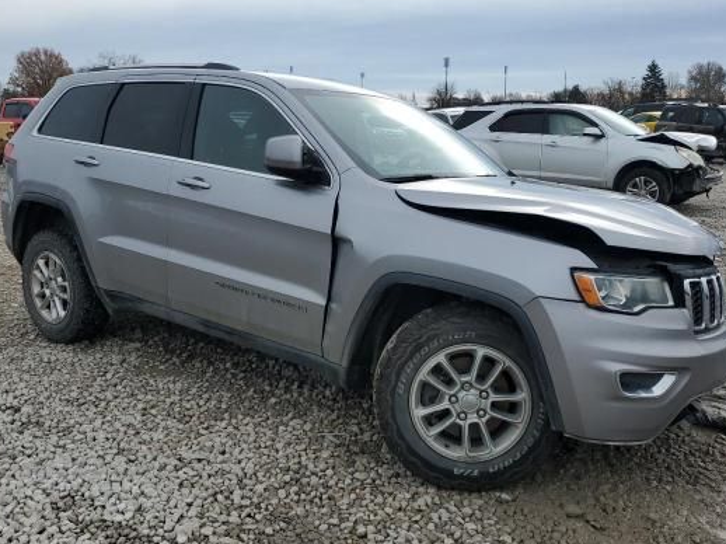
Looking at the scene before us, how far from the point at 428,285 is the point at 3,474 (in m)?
2.05

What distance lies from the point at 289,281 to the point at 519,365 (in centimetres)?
118

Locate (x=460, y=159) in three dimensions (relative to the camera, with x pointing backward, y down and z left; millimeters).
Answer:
(-4072, -624, -539)

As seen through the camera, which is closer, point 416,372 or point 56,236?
point 416,372

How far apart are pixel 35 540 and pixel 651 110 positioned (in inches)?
1064

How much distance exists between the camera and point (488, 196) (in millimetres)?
3145

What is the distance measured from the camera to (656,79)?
73.0 m

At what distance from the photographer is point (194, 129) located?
4068mm

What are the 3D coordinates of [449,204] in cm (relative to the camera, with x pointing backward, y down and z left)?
(-311, -29, -36)

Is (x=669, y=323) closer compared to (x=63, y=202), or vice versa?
(x=669, y=323)

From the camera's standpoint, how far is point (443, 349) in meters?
3.07

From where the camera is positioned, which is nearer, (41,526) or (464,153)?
(41,526)

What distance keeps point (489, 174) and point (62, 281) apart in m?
2.82

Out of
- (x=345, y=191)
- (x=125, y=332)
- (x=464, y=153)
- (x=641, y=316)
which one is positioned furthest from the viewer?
(x=125, y=332)

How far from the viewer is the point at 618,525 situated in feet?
9.63

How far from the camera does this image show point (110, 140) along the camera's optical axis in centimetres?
447

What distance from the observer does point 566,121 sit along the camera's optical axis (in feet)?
37.7

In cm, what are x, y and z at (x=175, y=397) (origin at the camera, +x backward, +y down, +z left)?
(-408, 70, 104)

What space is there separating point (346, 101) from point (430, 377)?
1.71m

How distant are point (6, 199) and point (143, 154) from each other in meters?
1.43

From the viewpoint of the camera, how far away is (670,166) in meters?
10.8

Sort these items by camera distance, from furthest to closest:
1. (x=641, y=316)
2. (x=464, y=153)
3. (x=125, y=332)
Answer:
(x=125, y=332)
(x=464, y=153)
(x=641, y=316)

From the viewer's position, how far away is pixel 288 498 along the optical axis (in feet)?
10.2
